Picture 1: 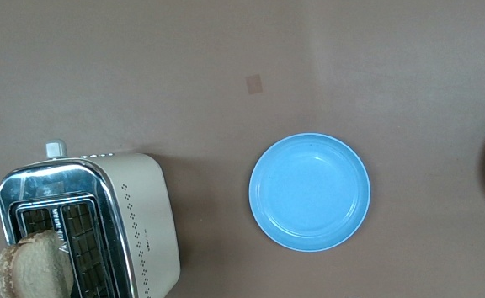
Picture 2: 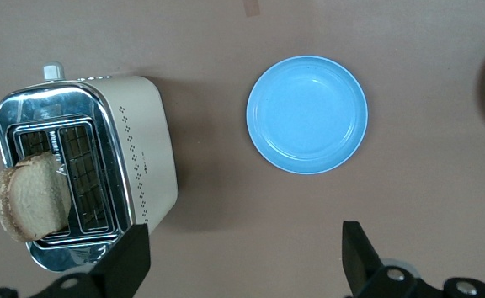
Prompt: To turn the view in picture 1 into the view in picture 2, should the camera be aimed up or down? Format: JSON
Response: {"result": "down"}

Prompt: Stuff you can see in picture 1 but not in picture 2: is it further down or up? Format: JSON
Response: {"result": "up"}

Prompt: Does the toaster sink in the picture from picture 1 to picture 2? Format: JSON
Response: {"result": "no"}

